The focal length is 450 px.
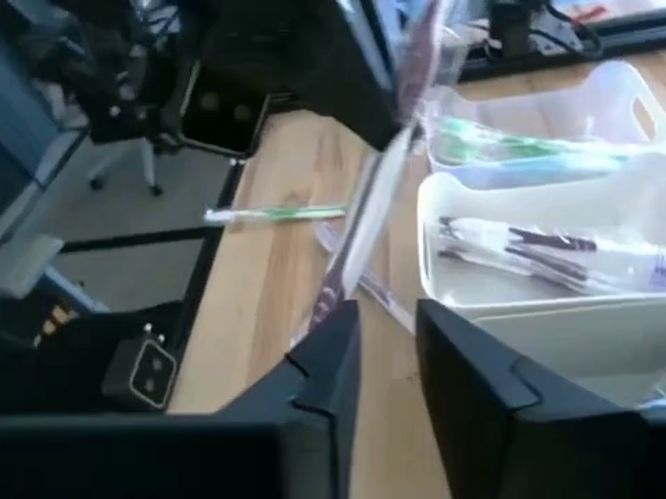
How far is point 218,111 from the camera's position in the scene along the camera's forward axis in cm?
21.8

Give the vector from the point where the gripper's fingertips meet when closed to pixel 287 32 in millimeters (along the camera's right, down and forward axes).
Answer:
(-32, -97, 57)

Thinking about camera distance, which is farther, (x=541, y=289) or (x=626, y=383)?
(x=541, y=289)

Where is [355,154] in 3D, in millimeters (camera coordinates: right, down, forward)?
(28, -116, 552)

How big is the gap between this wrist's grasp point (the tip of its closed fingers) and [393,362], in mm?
261

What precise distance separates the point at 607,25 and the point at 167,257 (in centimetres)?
165.7

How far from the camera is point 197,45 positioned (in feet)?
0.611

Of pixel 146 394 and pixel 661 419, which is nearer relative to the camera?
pixel 661 419

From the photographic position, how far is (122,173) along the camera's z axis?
92.40 inches

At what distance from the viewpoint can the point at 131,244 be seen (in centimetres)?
194.2

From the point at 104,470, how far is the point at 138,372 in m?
0.350

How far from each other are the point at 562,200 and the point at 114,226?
80.76 inches

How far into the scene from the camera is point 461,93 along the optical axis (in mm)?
587

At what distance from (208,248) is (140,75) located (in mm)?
309

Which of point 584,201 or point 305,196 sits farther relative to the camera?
point 305,196

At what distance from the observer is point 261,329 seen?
0.411 metres

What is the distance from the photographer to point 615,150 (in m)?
0.354

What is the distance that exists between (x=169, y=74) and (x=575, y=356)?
0.959 ft

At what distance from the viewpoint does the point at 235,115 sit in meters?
0.222

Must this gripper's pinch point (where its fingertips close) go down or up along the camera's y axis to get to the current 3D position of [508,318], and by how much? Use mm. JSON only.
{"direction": "down", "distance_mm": 24}

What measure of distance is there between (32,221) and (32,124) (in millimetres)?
576

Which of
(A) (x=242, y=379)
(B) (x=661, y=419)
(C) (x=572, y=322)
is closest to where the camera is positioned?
(B) (x=661, y=419)

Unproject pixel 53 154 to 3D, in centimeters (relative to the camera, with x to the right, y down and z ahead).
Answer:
(-153.2, -52.2, 254.0)

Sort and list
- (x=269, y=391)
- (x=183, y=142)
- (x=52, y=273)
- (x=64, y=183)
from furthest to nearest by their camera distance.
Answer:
(x=64, y=183) > (x=52, y=273) > (x=183, y=142) > (x=269, y=391)

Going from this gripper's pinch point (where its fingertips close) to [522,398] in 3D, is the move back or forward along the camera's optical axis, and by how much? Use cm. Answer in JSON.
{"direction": "back", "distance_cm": 4.7}

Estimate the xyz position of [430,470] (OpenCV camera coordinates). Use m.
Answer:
(0.065, 0.147, 0.299)

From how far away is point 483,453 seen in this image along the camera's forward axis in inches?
2.72
